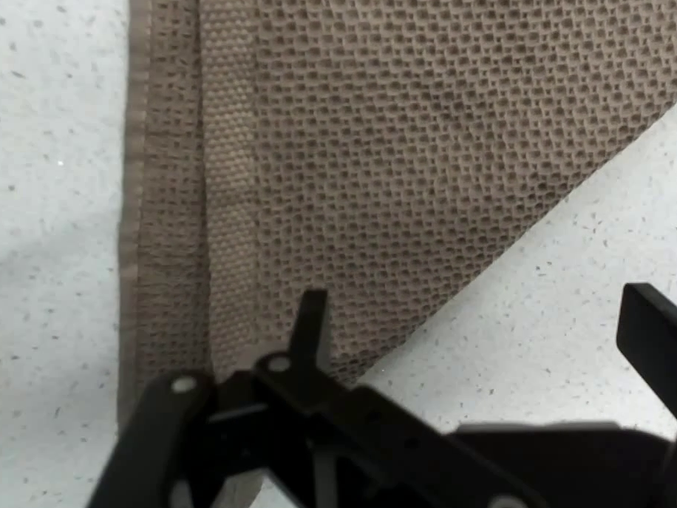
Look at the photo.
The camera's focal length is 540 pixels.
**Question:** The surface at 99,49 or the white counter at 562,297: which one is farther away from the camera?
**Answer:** The white counter at 562,297 is the farther one.

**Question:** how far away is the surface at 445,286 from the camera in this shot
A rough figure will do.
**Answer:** It's about 21 cm away.

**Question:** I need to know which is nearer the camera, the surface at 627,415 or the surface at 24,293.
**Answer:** That would be the surface at 24,293.

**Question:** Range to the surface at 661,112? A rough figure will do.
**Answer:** That's 19 cm.

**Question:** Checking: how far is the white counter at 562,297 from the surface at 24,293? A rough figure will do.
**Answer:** I'd say 22 cm.

